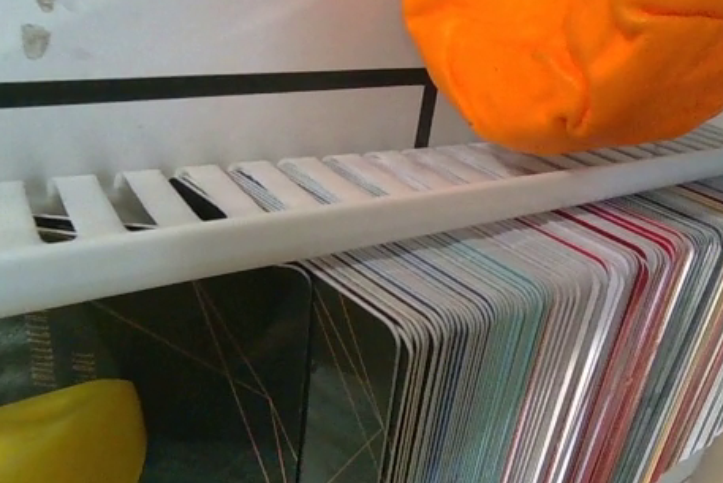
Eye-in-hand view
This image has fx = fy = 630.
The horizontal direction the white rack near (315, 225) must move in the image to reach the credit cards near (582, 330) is right.
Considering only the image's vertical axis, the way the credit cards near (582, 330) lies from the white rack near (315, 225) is down.
